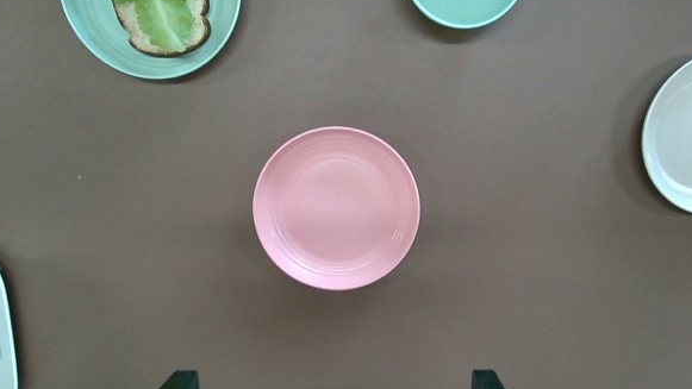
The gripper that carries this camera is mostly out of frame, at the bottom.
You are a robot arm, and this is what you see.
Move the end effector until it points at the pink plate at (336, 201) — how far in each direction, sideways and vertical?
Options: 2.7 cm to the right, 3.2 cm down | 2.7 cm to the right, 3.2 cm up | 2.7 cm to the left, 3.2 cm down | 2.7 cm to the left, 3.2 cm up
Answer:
2.7 cm to the left, 3.2 cm up
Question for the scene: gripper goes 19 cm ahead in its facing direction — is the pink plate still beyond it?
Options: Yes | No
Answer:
Yes
